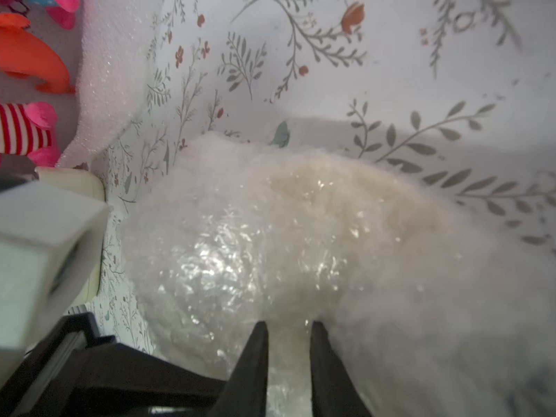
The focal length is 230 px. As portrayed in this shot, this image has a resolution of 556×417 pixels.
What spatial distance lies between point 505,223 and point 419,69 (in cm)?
5.9

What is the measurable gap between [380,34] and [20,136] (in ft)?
1.878

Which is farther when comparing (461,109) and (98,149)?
(98,149)

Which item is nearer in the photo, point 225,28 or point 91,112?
point 225,28

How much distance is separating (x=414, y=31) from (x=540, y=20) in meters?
0.036

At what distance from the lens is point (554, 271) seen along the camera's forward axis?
0.208 ft

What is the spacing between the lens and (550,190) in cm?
6.4

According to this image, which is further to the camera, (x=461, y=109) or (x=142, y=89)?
(x=142, y=89)

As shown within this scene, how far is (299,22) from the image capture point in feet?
0.411

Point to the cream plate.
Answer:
(334, 181)

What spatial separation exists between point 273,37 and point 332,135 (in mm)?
74

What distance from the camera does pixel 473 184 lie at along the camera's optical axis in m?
0.076

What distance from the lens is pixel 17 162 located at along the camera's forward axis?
432mm

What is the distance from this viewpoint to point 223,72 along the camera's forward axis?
17.2 cm

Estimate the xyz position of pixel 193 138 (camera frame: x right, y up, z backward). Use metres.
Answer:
(-0.071, 0.055, -0.200)

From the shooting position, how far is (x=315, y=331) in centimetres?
8.7

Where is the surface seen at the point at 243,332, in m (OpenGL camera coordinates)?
(-0.014, -0.049, -0.100)

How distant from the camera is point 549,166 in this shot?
64 millimetres
